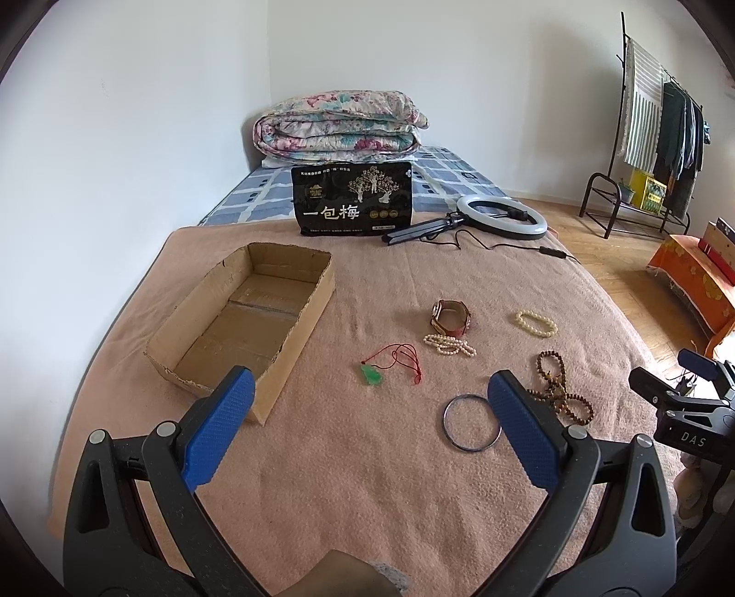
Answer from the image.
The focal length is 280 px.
Input: Find the distance between the folded quilt at (338, 129) and the camera. Round it. Reply in plain English.
Output: That's 1.04 meters.
Input: Tell me which of the pink blanket at (368, 482) and the black snack bag at (353, 205) is more distant from the lens. Reply in plain English.
Output: The black snack bag is farther.
Input: Is the empty cardboard box at (248, 317) out past 0.9 meters from the camera? Return a boolean.
Output: false
Input: From where this photo was taken, how far away is the red-strap watch at (451, 316)? Round it. Reply in plain English.
Output: That's 0.40 meters.
Input: Of point (381, 221) and point (586, 167), which is a longer way from the camera? Reply in plain English.
Output: Point (586, 167) is the more distant one.
Input: what is distance of point (328, 239) to the camera
Round it. Reply in plain English.
Output: It's about 0.57 meters away.
